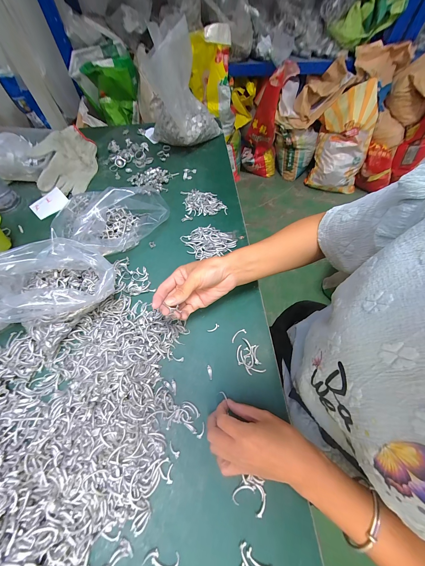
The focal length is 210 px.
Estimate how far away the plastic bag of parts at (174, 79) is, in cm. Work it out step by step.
Opposite edges: (152, 23), (190, 146)
True span ≈ 31.2 cm
Span in pixels = √((190 - 152)² + (146 - 23)²) = 129 px
Distance from the camera = focal length × true span / span in pixels = 210 × 31.2 / 129 = 50.8 cm
